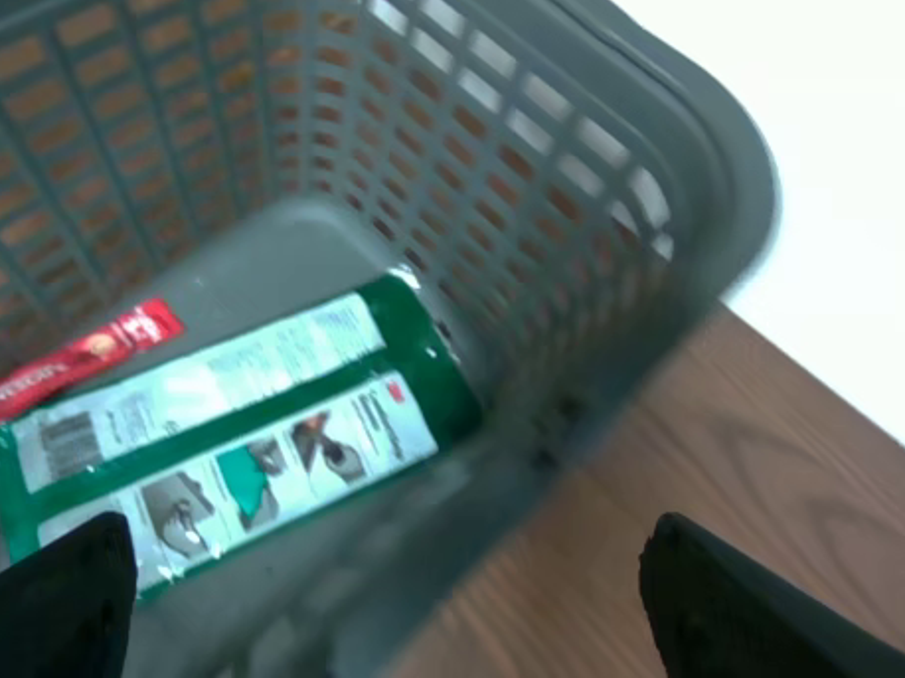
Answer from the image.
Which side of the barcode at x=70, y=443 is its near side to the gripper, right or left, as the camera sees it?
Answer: right
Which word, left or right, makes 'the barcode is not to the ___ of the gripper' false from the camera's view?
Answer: left
